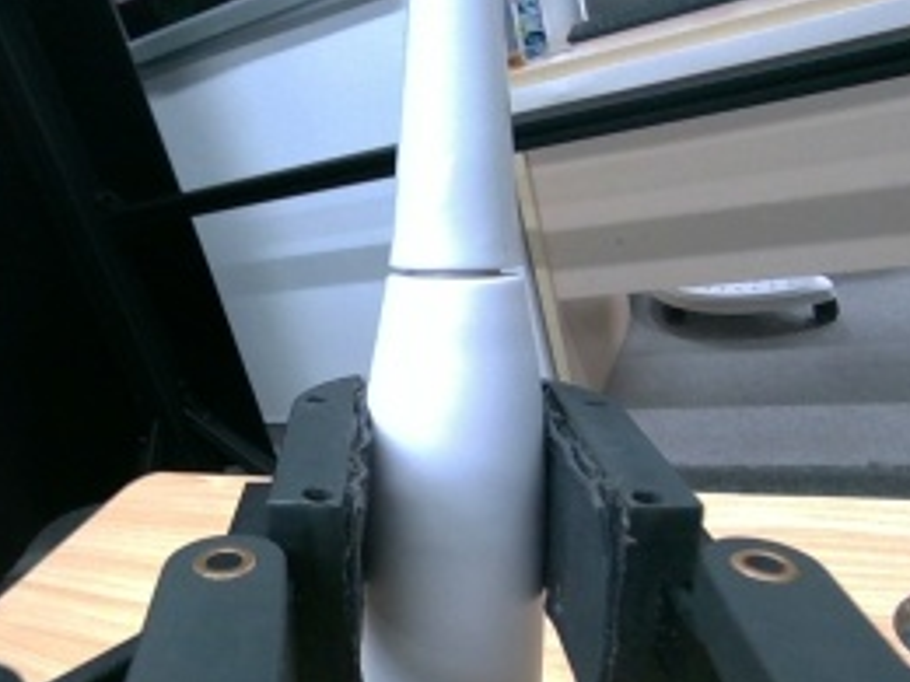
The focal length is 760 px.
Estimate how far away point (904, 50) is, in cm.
70.4
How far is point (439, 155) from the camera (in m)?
0.089
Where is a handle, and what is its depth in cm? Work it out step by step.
Location: (453, 501)
Endpoints: (369, 395), (540, 395)
Apparent size = 540 - 369 = 171 px
Actual size ≈ 2.1 cm
Depth = focal length * actual size / apparent size = 760 * 2.1 / 171 = 9.3 cm
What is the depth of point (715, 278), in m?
1.260
